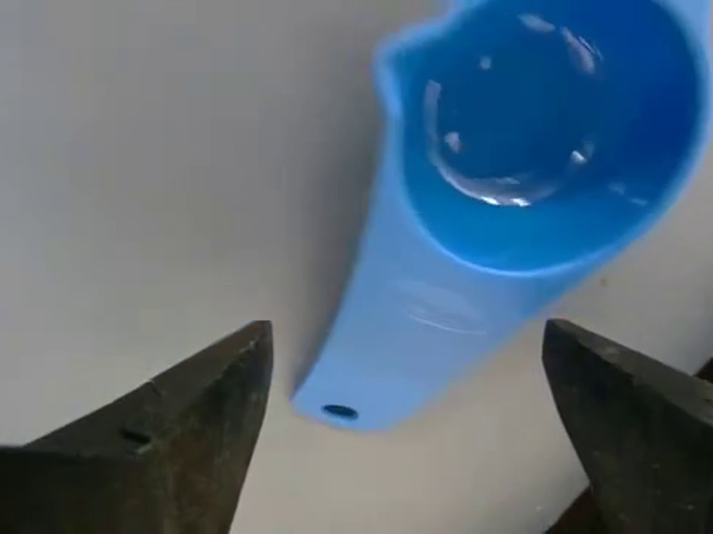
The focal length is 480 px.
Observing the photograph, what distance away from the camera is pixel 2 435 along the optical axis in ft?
0.520

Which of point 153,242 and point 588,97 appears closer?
point 588,97

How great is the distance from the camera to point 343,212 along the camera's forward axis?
5.14 inches

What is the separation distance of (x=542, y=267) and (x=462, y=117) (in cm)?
3.9

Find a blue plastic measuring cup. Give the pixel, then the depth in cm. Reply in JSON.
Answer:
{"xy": [541, 141], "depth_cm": 11.4}

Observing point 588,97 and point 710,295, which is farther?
point 710,295

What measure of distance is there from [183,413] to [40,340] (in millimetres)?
103

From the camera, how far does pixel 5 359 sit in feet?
0.482

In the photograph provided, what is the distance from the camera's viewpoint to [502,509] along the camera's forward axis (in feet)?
0.591

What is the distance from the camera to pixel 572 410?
0.094m

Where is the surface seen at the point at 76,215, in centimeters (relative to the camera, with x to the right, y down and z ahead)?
(-7.3, -1.3, 12.9)

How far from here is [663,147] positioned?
0.327 ft

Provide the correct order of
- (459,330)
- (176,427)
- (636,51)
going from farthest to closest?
(459,330)
(636,51)
(176,427)

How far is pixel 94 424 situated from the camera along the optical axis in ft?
0.211

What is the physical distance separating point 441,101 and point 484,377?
0.089 metres

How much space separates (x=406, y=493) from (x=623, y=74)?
0.489ft

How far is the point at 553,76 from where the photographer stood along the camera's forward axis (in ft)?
0.353

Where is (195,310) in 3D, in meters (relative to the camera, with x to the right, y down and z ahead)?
(-0.046, 0.013, 0.142)
